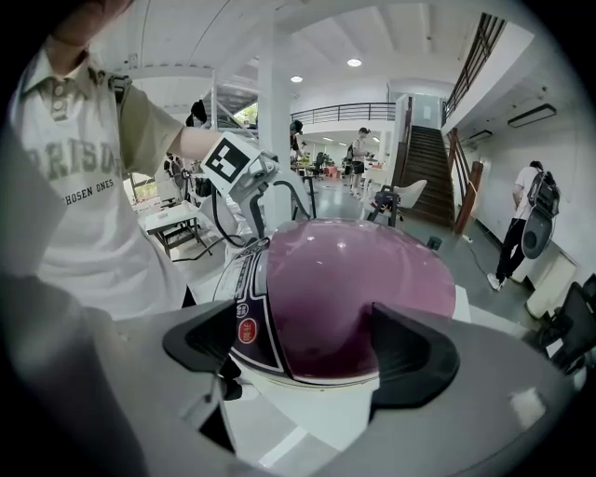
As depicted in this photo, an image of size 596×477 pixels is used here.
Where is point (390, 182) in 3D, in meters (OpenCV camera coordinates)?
(1.642, -0.978, 2.263)

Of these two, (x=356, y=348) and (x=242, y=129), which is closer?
(x=356, y=348)

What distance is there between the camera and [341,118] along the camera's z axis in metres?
4.910

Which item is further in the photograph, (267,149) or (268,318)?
(267,149)

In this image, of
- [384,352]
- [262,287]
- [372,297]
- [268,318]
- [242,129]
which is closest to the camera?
[384,352]

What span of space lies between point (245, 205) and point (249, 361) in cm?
23.8

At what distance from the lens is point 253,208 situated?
257 mm

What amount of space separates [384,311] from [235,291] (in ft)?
0.519

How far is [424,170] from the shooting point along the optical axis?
260.6cm

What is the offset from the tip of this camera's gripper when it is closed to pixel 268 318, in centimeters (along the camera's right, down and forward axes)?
(-2.5, 2.6, 1.1)

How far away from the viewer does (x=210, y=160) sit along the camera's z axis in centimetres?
17.2

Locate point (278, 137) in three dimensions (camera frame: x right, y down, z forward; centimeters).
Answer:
(-22.8, -94.5, 118.8)

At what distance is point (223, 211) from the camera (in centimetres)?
110.7

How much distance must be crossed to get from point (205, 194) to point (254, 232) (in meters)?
1.670

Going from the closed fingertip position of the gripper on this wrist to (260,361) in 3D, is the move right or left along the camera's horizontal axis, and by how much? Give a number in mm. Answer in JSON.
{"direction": "left", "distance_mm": 28}

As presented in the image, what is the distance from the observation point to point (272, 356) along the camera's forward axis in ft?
0.302

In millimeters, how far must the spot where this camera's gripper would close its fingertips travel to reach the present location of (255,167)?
194

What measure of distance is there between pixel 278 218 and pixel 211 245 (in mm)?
1188

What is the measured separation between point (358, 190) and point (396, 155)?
1.364 metres

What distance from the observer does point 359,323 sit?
82 mm

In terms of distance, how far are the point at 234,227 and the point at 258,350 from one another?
4.219 ft

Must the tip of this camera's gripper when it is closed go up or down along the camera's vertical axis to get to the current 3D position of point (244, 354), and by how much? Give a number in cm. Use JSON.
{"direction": "down", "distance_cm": 5.2}

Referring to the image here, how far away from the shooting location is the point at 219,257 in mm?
1680

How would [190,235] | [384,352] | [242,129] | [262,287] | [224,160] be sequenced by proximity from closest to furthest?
[384,352]
[262,287]
[224,160]
[242,129]
[190,235]

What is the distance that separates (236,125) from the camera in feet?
3.699

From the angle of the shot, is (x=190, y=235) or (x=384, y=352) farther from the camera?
(x=190, y=235)

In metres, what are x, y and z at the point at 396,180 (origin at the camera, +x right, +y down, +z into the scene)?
(1.756, -1.018, 2.235)
